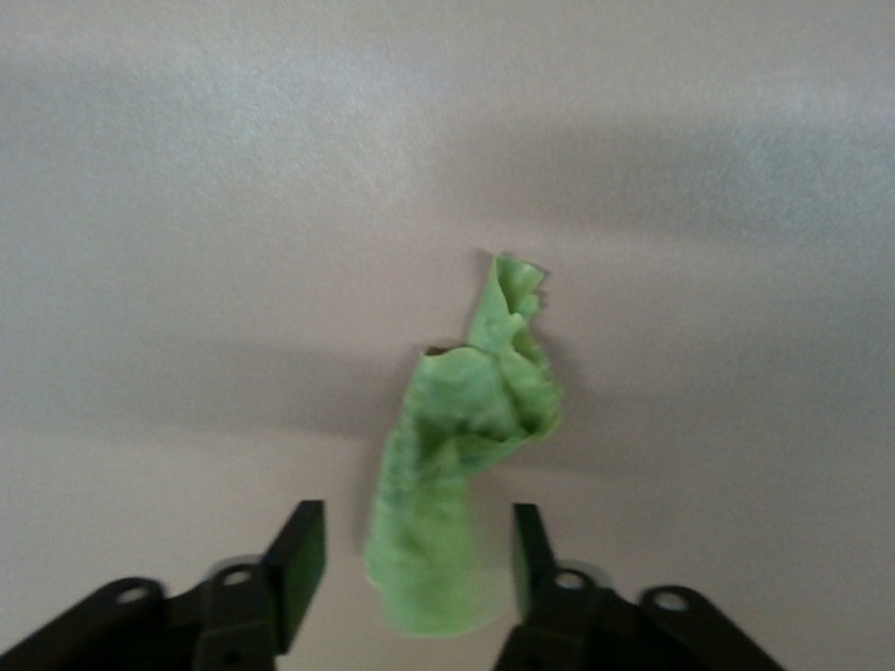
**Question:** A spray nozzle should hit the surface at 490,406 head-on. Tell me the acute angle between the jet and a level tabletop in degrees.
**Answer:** 87 deg

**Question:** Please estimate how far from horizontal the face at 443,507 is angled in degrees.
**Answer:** 20 deg

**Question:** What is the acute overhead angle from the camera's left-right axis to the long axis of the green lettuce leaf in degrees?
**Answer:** 77 deg

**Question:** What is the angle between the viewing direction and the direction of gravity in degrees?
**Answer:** 20 deg

